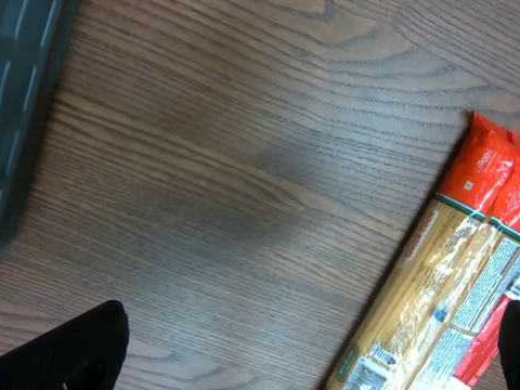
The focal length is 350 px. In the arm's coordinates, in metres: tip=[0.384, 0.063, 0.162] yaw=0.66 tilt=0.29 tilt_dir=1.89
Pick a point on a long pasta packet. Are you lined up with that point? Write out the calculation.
Long pasta packet: pixel (468, 281)
Where the gripper would land: (284, 198)
Error right in the picture ~ 0.133 m
Error up in the picture ~ -0.055 m
Picture right, in the arm's axes = (cos(yaw), sin(yaw)) = (cos(0.66), sin(0.66)) = (0.790, 0.613)
Picture up, in the arm's axes = (-sin(yaw), cos(yaw)) = (-0.613, 0.790)
Move = error right * picture right + error up * picture up = 0.133 * (0.790, 0.613) + (-0.055) * (-0.613, 0.790) = (0.139, 0.038) m
New position = tip + move = (0.384, 0.063) + (0.139, 0.038) = (0.523, 0.101) m
Length of the move = sqrt(0.139**2 + 0.038**2) = 0.144 m
Lined up (within 0.02 m)? 0.144 >= 0.02, so no
